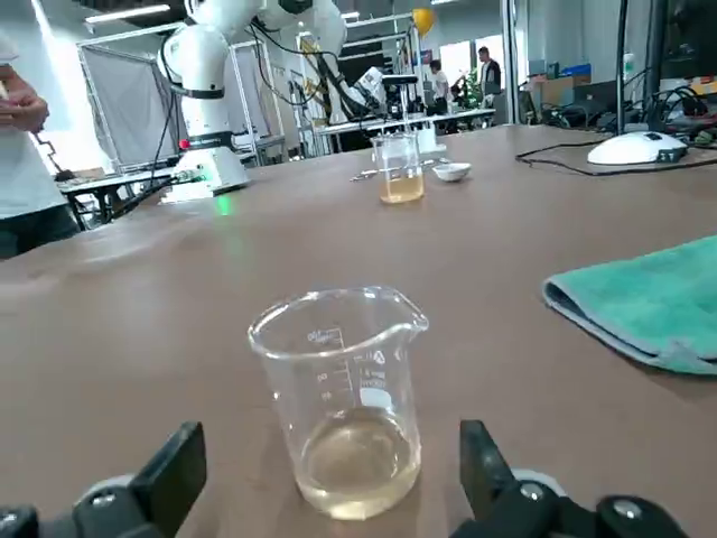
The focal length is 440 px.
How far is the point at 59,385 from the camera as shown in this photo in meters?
0.292

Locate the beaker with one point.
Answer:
[344, 387]

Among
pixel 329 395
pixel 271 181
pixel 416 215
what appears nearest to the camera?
pixel 329 395

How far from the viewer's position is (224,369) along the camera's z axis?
27.8cm

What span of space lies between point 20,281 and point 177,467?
1.957 ft

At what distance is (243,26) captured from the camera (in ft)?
3.553

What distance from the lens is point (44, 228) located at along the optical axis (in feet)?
3.922

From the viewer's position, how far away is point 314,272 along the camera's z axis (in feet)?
1.407

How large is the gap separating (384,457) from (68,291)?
1.568 feet

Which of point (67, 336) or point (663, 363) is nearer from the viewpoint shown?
point (663, 363)

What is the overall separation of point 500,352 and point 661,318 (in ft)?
0.285

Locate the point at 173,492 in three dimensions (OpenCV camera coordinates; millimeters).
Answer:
(-57, 68, 132)

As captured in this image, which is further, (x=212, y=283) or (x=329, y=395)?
(x=212, y=283)

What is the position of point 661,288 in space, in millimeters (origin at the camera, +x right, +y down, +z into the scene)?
(180, 11, 257)

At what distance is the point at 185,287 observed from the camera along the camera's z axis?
44.9 centimetres

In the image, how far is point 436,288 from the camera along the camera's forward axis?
0.347 m

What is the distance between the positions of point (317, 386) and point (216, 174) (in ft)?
3.529

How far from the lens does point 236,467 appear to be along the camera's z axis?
0.194m
